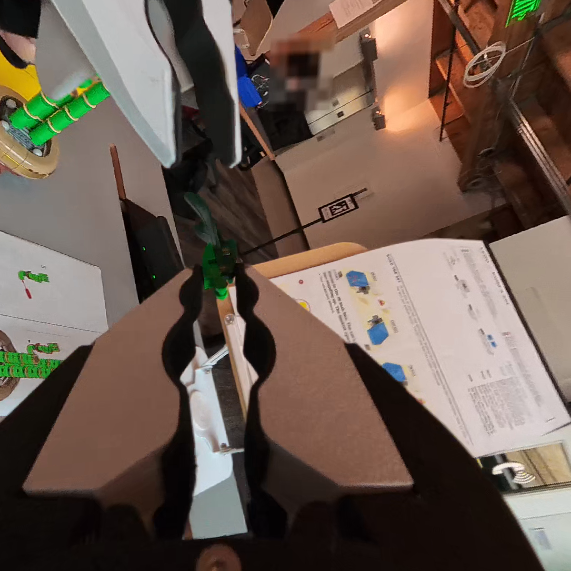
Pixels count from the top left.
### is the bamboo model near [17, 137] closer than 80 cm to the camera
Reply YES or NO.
YES

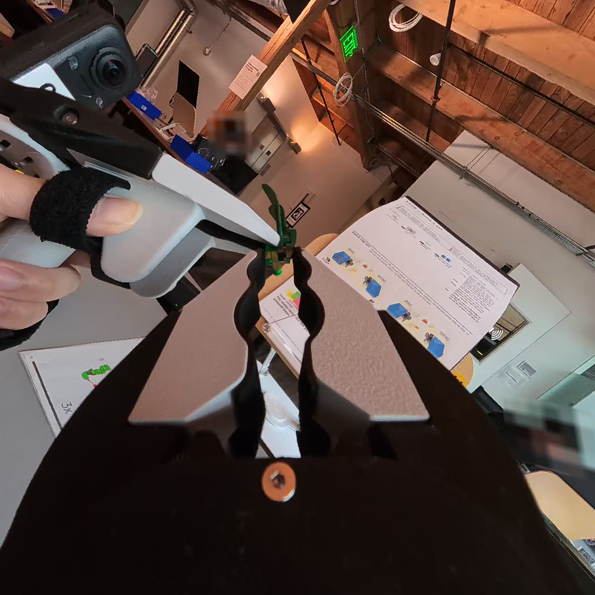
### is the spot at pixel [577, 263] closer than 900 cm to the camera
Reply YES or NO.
YES

